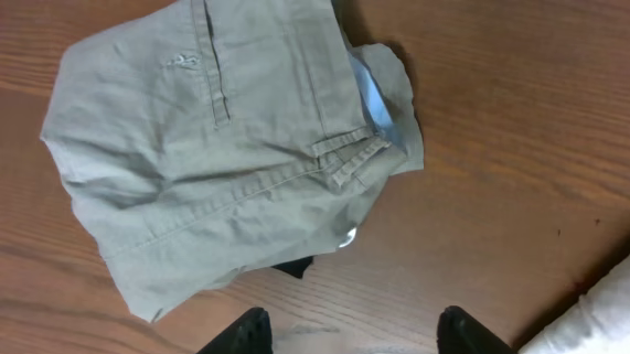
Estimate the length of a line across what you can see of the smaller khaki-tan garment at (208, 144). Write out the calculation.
Real size ≈ 28.6 cm
Edges: (71, 201), (400, 66)
Size in pixels = √((400 − 71)² + (201 − 66)²) = 356 px
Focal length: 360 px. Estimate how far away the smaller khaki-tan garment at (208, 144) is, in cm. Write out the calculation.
Depth = focal length × real size / size in pixels = 360 × 28.6 / 356 = 28.9 cm
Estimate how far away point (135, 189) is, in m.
0.26
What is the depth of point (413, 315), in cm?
36.9
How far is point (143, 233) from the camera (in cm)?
25.1
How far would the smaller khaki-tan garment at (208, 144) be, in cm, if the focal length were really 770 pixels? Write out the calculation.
Depth = focal length × real size / size in pixels = 770 × 28.6 / 356 = 61.9 cm
